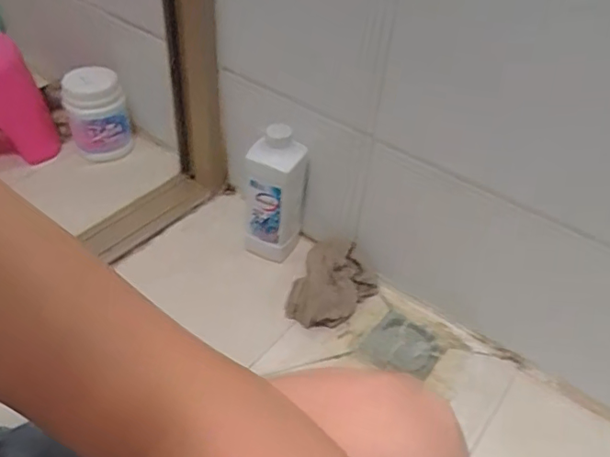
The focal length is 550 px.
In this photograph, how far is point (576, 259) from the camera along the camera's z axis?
652 millimetres

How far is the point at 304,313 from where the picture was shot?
0.767 metres

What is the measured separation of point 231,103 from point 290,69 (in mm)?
191

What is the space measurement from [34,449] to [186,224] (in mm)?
679

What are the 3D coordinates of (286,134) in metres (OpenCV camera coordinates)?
(-0.026, -0.132, 0.769)

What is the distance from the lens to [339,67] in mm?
596

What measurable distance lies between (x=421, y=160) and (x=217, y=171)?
0.410m

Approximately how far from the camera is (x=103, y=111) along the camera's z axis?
93.6 cm

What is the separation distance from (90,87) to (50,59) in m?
0.253

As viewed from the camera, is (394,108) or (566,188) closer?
(566,188)

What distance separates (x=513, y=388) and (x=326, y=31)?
1.745 feet

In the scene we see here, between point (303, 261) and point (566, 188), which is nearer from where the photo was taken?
point (566, 188)

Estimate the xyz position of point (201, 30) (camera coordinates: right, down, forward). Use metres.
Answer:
(-0.150, -0.287, 0.796)

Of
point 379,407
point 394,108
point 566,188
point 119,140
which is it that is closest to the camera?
point 379,407

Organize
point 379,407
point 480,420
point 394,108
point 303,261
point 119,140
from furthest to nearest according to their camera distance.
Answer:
point 119,140 → point 303,261 → point 480,420 → point 394,108 → point 379,407

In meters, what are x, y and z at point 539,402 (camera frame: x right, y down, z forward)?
(0.317, 0.235, 0.740)

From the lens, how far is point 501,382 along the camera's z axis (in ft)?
2.489

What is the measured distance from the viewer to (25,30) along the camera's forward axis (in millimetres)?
1082

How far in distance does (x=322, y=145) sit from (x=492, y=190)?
25.7 cm

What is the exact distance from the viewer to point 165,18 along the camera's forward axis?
824 mm

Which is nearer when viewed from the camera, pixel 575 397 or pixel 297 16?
pixel 297 16

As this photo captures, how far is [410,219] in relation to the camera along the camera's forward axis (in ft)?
2.683

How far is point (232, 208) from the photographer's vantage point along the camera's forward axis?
0.964 meters
